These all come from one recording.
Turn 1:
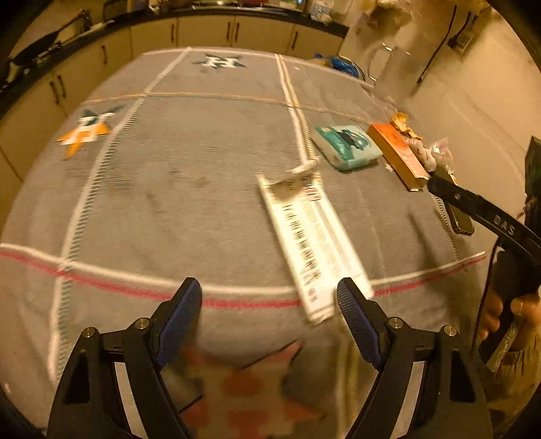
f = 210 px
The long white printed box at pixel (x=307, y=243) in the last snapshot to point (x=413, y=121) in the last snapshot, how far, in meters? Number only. 0.467
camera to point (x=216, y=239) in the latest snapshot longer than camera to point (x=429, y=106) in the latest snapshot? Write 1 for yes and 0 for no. 0
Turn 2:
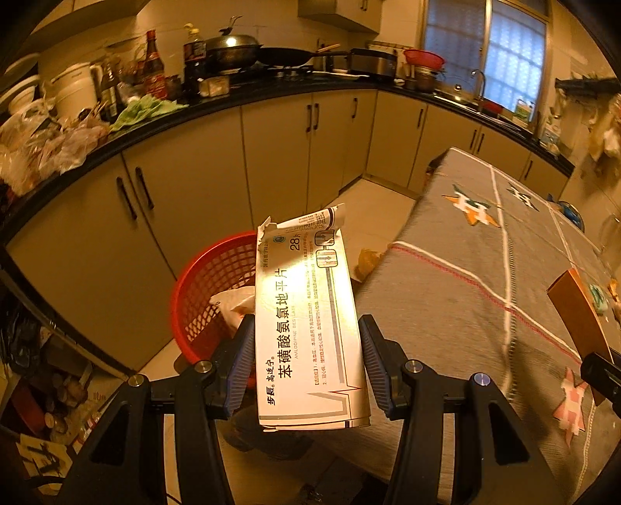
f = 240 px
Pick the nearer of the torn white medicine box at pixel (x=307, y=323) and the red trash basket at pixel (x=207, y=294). torn white medicine box
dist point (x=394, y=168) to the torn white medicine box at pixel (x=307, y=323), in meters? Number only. 1.679
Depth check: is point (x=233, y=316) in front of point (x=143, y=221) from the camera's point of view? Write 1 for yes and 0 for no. 1
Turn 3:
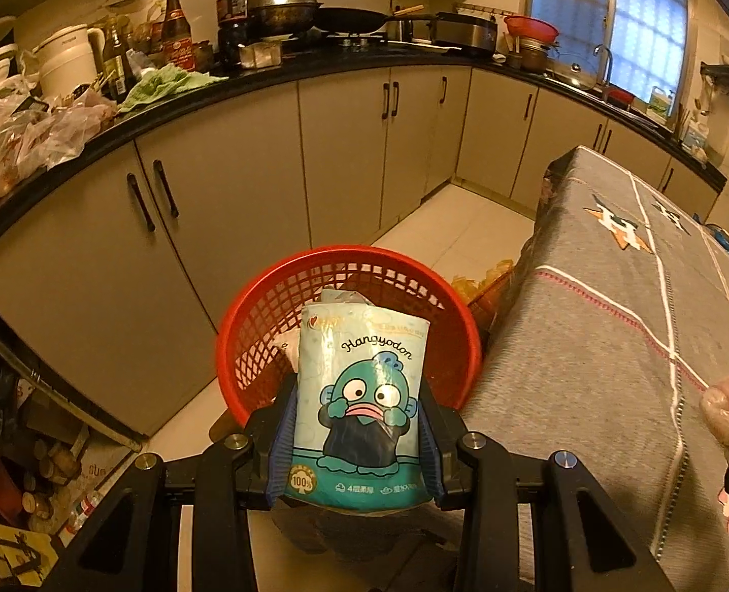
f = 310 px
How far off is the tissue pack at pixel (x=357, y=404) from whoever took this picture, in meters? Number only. 0.093
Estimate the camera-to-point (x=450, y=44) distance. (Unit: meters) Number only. 1.127
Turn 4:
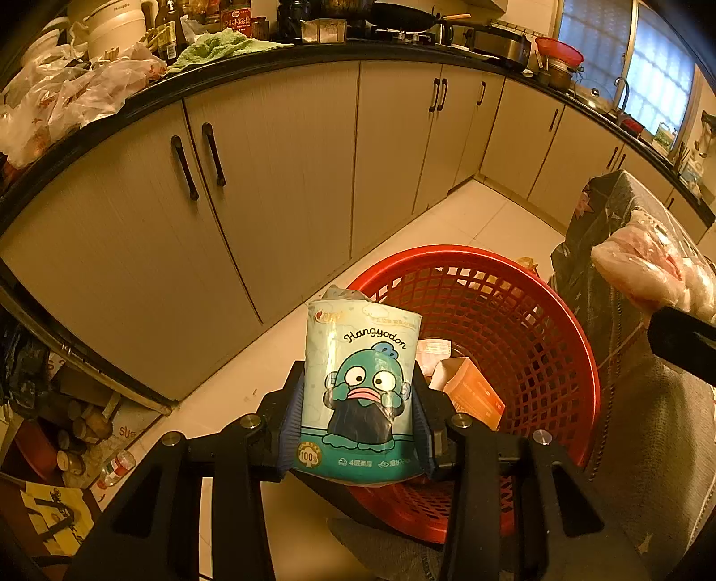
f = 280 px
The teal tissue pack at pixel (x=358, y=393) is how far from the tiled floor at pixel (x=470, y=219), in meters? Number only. 1.352
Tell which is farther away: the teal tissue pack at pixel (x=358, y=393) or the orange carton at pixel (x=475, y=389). orange carton
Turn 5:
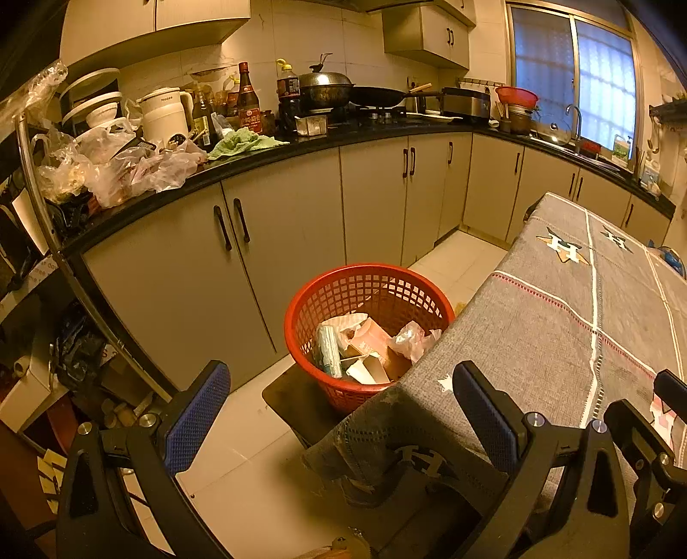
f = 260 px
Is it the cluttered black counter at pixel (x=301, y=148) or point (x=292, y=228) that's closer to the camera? cluttered black counter at pixel (x=301, y=148)
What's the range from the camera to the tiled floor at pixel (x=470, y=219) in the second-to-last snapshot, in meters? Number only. 1.247
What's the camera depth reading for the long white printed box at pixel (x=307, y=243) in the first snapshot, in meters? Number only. 0.151
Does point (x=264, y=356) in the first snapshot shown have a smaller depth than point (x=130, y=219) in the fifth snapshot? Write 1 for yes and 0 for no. 1
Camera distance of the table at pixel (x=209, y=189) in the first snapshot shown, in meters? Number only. 0.157
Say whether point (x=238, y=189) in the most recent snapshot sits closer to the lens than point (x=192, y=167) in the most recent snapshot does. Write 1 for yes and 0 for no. 0
